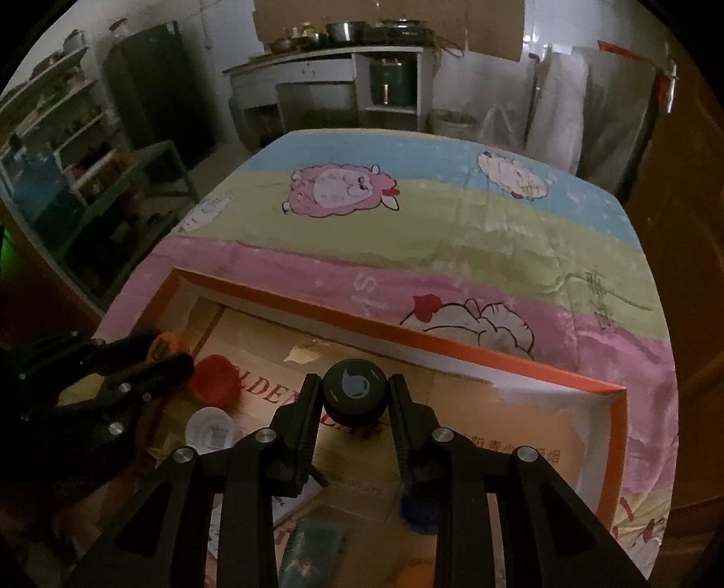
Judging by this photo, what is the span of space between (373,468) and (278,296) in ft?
0.331

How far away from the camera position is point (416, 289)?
0.586 feet

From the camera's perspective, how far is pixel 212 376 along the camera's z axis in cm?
14.1

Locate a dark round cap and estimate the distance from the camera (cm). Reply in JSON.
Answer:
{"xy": [354, 390], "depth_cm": 11.6}

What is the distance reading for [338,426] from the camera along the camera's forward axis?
0.437 feet

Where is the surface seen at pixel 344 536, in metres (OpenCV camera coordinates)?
(-0.006, 0.107, 0.100)

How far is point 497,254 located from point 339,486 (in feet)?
0.618

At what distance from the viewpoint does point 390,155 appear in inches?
11.51

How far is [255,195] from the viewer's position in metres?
0.272

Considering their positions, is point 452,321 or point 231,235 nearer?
point 452,321

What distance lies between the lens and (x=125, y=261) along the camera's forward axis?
1.059 meters

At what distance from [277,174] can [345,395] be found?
0.927 feet

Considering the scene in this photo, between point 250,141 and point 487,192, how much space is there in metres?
1.980

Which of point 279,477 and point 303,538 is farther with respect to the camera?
point 303,538

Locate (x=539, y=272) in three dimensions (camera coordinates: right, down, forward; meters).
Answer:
(0.140, -0.029, 0.180)

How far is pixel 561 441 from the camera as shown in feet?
0.358

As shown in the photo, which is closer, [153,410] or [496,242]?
[153,410]

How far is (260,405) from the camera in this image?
5.59 inches
